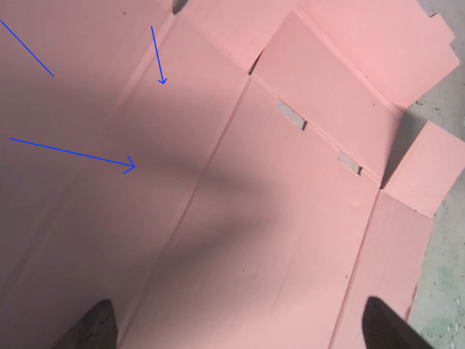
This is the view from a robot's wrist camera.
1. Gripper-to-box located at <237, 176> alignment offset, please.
Right by 0.2 centimeters, up by 2.0 centimeters.
